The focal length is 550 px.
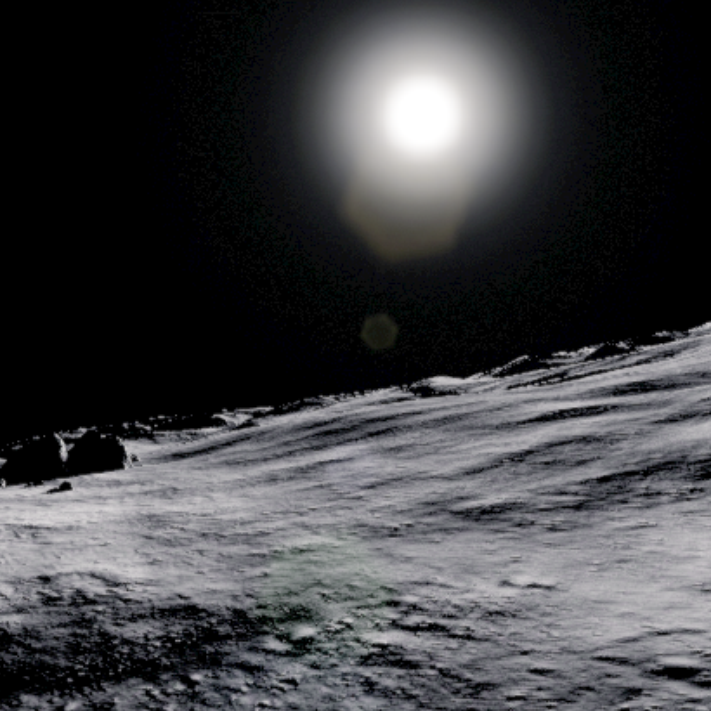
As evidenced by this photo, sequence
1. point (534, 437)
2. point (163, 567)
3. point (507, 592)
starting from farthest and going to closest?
1. point (534, 437)
2. point (163, 567)
3. point (507, 592)

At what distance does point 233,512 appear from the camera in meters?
45.1

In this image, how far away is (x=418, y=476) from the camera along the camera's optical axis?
4810 centimetres

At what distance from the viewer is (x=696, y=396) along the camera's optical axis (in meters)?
61.4

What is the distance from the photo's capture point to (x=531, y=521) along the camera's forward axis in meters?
30.0

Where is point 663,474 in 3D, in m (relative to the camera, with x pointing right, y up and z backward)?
(19.31, -7.69, -33.81)

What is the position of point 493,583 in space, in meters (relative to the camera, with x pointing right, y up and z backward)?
(5.76, -9.64, -22.31)

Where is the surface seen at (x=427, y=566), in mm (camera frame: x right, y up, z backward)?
(3459, -10212, -25659)

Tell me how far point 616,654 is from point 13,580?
3072 centimetres

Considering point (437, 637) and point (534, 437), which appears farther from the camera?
point (534, 437)

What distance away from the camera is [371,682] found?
1665 cm

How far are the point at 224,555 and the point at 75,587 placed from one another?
7.89 meters

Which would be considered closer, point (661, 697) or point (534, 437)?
point (661, 697)

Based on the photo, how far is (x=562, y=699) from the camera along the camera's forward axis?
45.5 feet

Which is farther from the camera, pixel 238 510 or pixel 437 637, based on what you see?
pixel 238 510

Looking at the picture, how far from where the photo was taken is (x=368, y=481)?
50.6 metres

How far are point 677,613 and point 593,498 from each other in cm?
1594

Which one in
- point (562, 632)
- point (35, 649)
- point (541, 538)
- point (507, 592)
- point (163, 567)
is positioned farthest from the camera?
point (163, 567)

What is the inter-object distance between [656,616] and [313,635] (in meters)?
12.0

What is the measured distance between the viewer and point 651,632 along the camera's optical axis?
52.9 ft

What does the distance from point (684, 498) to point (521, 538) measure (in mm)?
9331

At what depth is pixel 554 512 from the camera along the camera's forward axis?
30.9 m

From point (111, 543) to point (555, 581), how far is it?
2949 centimetres
